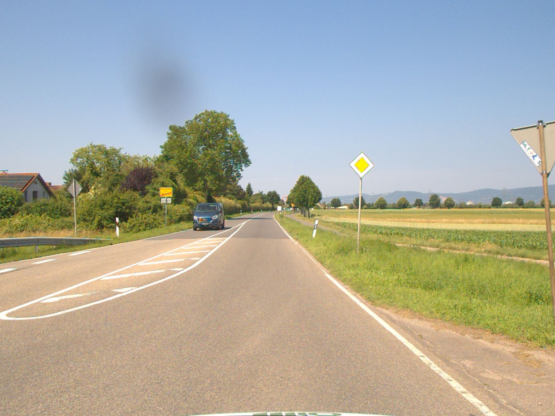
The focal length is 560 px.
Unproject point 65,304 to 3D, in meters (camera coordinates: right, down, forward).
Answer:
(-3.41, 1.48, 8.93)

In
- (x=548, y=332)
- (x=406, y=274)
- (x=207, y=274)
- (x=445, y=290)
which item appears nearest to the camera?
(x=548, y=332)

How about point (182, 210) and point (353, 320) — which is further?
point (182, 210)

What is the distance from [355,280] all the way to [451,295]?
2.15m

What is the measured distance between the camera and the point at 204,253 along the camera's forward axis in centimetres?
1875

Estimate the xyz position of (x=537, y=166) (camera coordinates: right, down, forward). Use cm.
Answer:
(370, -57, 806)

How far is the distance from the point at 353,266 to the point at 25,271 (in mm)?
8616

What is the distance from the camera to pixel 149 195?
5217 centimetres

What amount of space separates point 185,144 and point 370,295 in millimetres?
71245

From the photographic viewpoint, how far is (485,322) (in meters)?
7.44

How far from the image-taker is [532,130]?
317 inches

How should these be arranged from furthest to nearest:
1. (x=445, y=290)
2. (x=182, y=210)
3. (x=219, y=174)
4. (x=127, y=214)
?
(x=219, y=174) > (x=182, y=210) > (x=127, y=214) > (x=445, y=290)

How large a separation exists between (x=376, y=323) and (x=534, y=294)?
18.3 ft

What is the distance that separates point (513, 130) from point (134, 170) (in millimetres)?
49579

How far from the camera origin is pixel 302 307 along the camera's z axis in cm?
871

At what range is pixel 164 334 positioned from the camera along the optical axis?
6669 millimetres

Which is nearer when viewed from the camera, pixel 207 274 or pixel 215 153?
pixel 207 274

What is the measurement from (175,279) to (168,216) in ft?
127

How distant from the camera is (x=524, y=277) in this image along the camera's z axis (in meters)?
13.5

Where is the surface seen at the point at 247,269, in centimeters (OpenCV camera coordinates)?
(-76, 148, 1421)

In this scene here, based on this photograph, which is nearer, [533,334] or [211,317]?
[533,334]

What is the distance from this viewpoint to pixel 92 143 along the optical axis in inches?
2419

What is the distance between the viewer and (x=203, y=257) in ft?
57.0
